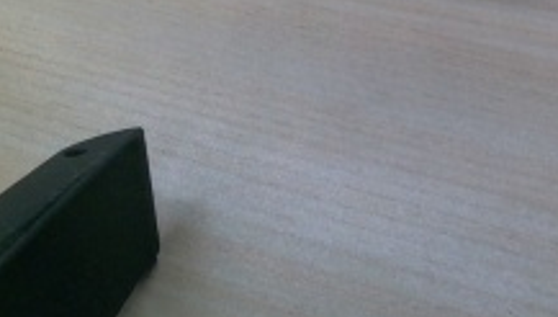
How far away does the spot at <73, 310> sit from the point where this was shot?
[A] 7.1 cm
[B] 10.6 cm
[A] 7.1 cm
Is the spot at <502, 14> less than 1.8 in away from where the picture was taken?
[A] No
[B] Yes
[A] No
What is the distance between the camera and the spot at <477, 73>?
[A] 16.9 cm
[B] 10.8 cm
[B] 10.8 cm
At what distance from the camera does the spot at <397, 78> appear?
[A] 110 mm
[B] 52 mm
[A] 110 mm
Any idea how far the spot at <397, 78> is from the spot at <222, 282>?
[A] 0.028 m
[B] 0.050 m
[B] 0.050 m
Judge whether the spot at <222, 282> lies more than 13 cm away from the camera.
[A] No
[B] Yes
[A] No
